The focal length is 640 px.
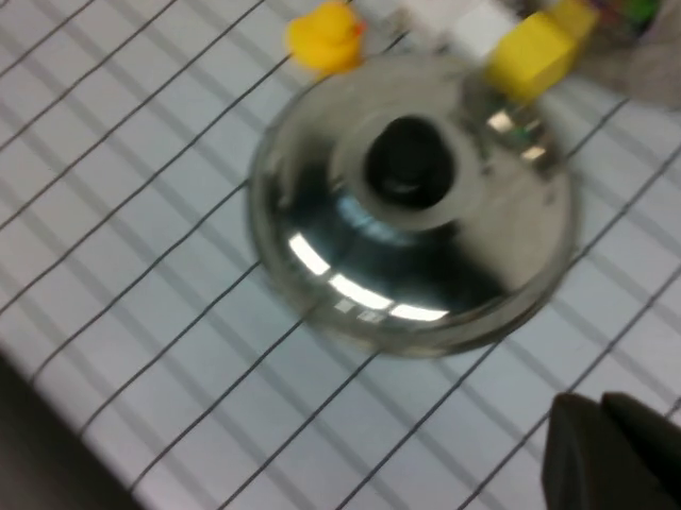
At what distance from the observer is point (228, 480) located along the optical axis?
15.56 inches

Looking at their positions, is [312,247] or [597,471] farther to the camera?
[312,247]

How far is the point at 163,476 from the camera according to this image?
40.1cm

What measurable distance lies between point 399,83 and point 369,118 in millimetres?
33

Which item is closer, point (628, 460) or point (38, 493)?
point (628, 460)

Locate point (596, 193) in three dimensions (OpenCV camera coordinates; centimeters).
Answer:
(16.2, -4.7, 40.9)

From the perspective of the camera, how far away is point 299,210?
403 mm

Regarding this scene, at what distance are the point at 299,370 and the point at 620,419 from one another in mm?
314

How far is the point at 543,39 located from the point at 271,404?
0.283 m

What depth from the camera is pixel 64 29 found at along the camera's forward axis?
0.482 metres

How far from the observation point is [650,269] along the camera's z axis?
1.300ft

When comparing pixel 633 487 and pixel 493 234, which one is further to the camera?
pixel 493 234

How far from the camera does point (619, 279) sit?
396 mm

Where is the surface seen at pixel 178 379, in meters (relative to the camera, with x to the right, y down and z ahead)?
(-0.103, 0.071, 0.415)

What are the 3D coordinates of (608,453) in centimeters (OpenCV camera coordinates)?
(3.8, 2.6, 9.2)

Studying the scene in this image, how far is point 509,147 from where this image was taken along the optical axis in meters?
0.405

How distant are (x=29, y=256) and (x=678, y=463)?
44.1 cm

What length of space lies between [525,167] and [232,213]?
19.2cm

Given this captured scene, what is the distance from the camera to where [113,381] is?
0.420 m

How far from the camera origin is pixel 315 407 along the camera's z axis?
401 mm

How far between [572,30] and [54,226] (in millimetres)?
362
